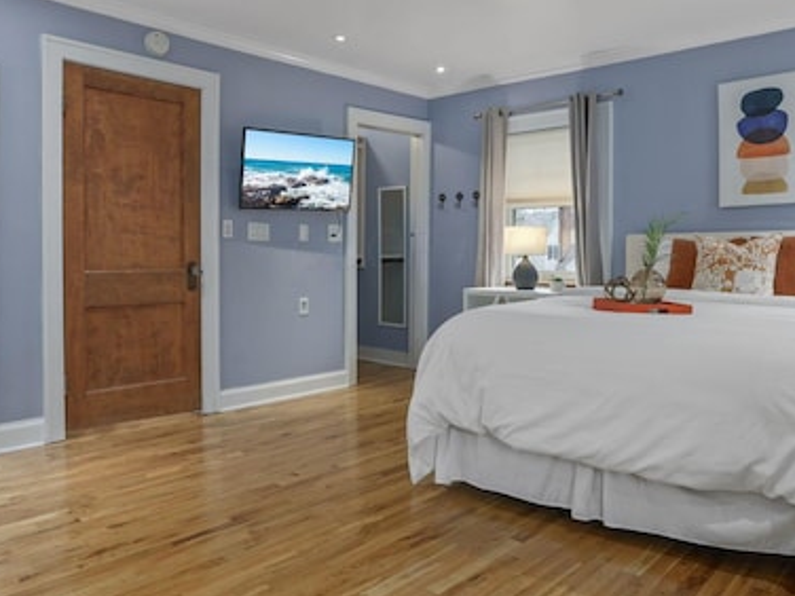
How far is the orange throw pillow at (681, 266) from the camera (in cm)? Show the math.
Edges: (686, 238), (678, 289)
Actual size: about 32.3 cm
Size in pixels = sqrt((686 - 678)^2 + (289 - 238)^2) = 52 px
Focal length: about 650 px
Depth = focal length * actual size / size in pixels = 650 * 32.3 / 52 = 403.7 cm
